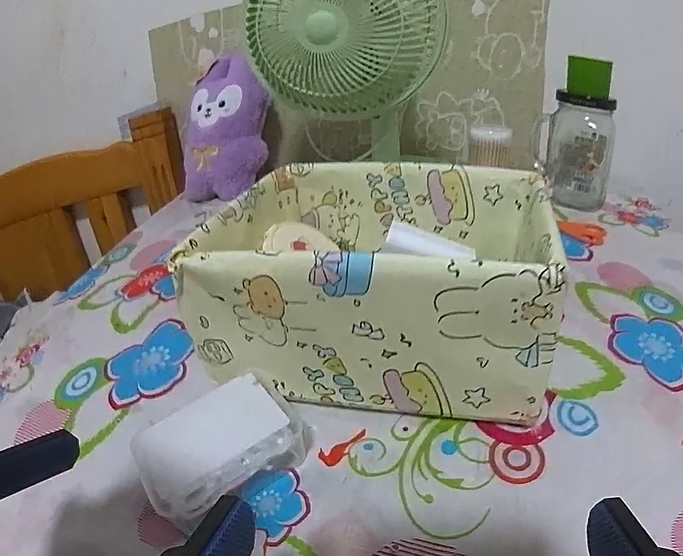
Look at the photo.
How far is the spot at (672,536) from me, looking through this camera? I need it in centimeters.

14.0 centimeters.

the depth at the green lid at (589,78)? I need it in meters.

0.406 meters.

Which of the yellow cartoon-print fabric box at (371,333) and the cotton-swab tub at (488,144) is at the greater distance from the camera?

The cotton-swab tub.

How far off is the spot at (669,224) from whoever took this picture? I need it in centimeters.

43.9 centimeters.

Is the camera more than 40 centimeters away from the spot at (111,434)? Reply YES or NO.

NO.

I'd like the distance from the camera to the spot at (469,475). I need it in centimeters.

19.6 centimeters.

